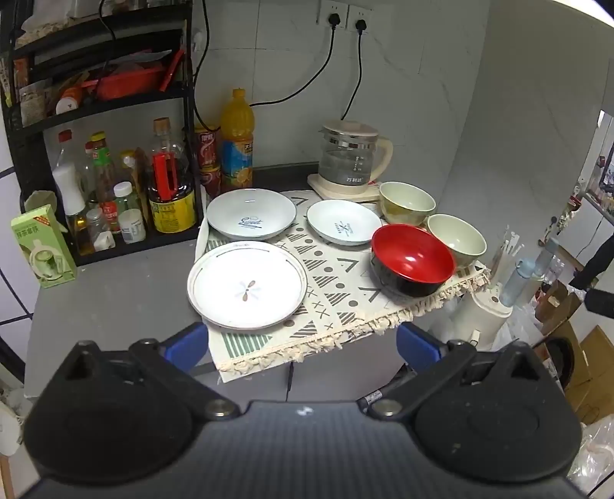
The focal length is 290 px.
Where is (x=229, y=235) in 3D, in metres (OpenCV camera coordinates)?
(-0.150, -0.041, 0.570)

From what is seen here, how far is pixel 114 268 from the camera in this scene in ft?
1.648

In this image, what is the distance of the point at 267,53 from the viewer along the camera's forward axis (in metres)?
0.590

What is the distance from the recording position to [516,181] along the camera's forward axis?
92.6cm

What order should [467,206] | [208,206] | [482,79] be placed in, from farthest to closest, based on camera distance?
[467,206], [482,79], [208,206]

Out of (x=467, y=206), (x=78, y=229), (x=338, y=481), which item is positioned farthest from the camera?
(x=467, y=206)

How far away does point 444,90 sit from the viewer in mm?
901

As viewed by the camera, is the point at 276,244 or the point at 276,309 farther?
the point at 276,244

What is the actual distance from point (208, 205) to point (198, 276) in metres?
0.222

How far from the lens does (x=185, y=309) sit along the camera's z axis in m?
0.455

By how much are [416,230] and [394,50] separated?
0.632 m

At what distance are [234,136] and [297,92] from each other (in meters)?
0.223

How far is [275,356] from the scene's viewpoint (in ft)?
1.374

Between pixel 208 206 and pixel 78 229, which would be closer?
pixel 78 229

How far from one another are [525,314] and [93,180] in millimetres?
1646

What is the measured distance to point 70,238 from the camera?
1.608ft

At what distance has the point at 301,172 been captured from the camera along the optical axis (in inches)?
33.12

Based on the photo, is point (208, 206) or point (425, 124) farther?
point (425, 124)

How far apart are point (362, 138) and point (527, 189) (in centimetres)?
81.0

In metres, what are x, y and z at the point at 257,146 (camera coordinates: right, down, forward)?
(-0.128, -0.306, 0.759)

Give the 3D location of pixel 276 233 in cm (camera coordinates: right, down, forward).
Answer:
(-5.6, -4.5, 59.4)

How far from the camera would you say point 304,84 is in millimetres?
689

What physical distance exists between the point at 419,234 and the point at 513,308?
0.920 m
